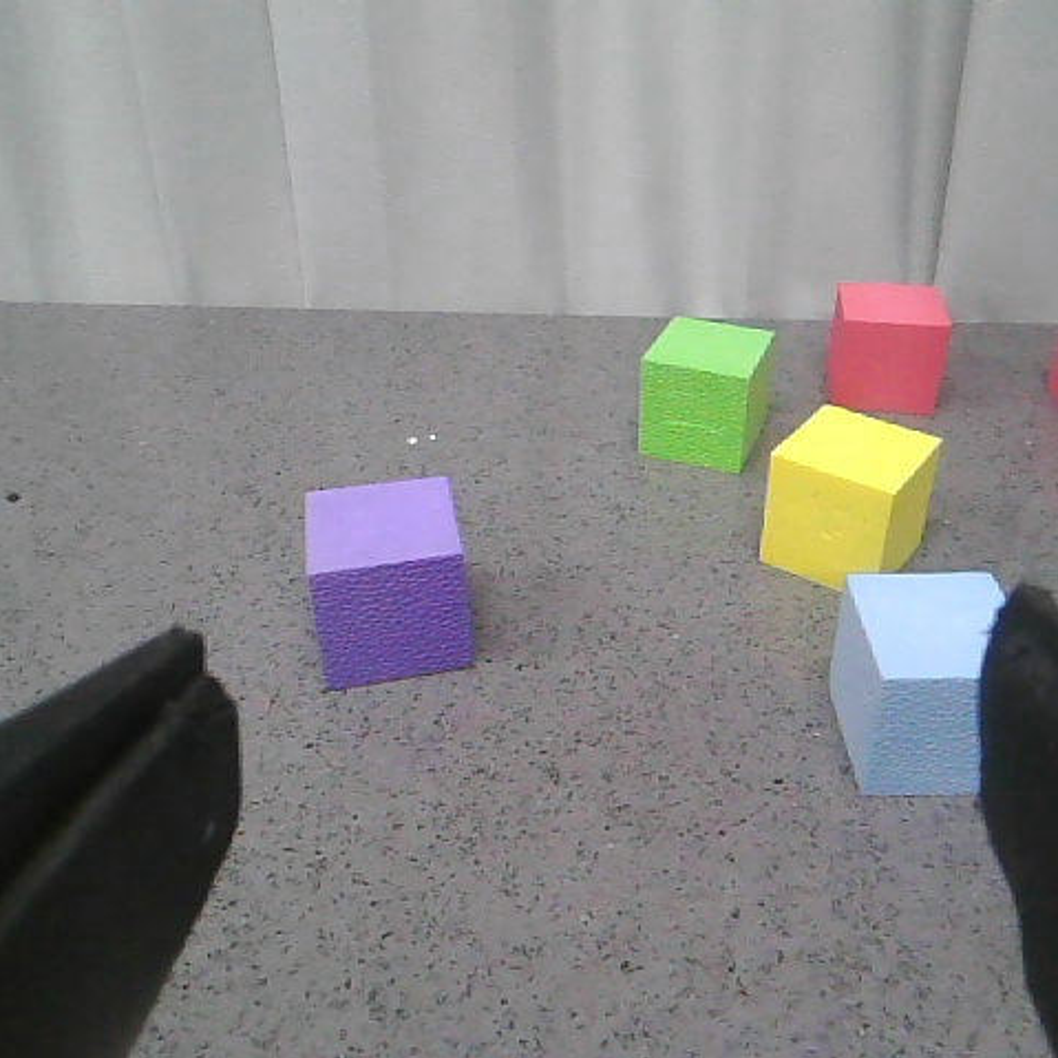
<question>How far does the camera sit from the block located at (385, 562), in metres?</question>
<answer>0.418</answer>
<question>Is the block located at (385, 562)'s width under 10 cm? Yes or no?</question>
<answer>yes</answer>
